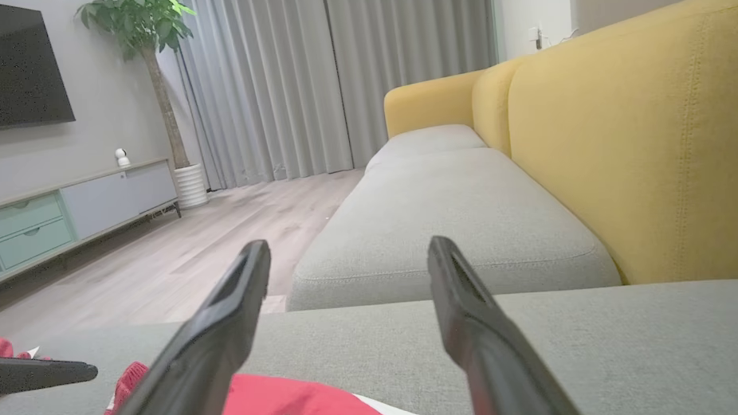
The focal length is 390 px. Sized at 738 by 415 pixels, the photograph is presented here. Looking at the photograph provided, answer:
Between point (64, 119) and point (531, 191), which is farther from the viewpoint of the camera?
point (64, 119)

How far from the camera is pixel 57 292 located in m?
1.843

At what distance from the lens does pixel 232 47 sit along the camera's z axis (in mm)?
3808

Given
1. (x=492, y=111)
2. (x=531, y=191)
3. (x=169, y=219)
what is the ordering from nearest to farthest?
(x=531, y=191)
(x=492, y=111)
(x=169, y=219)

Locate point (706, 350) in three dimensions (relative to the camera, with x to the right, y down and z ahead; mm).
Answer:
(273, 116, 321)

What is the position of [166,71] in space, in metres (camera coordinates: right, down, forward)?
(-1.951, -1.319, 3.698)

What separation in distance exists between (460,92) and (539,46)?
0.678 m

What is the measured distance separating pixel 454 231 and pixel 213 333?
0.674 m

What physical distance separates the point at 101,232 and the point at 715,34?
110.83 inches

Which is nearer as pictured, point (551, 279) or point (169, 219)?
point (551, 279)

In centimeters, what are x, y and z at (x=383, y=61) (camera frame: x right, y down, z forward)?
(13.0, -134.2, 367.2)

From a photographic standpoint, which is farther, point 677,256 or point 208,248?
point 208,248

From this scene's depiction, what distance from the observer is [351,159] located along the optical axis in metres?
3.943

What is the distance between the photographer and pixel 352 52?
3685 millimetres

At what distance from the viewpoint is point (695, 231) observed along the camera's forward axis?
52.5cm

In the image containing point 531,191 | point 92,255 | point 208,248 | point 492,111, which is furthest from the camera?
point 92,255

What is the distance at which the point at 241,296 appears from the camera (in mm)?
89

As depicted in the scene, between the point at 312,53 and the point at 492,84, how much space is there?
2355mm

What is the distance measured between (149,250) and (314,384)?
2385mm

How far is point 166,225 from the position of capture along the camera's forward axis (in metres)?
2.924

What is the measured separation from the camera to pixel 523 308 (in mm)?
430

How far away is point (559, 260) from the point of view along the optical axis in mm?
630

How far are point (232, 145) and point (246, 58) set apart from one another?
87.4cm
